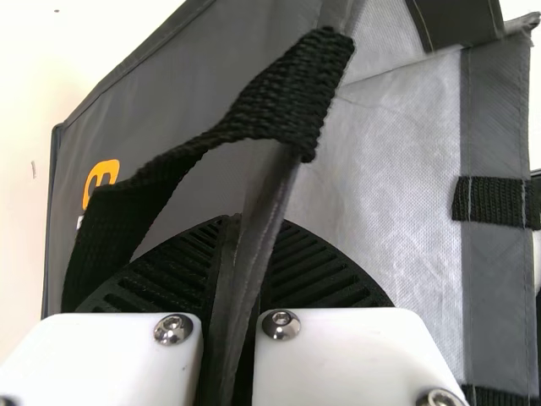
### Tell me the distance from the viewpoint to point column 63, row 24. A rough figure will do.
The camera is separated from point column 63, row 24 by 497 mm.

### Camera distance of point column 24, row 132? A rough figure will do.
The photo places point column 24, row 132 at a depth of 434 mm.

### Given 1000 mm, is point column 78, row 74 nearer the camera than that? (yes/no)
Yes

### the depth at point column 68, row 112? A rough figure will do.
Along the camera's viewing axis, point column 68, row 112 is 474 mm out.

### Point column 37, row 184 is how far from the camera? A rough figure will do.
By my estimate, point column 37, row 184 is 431 mm from the camera.

### How far from the camera would you say point column 112, row 25 is? A rough figure will do.
Relative to the camera, point column 112, row 25 sits at a depth of 549 mm.

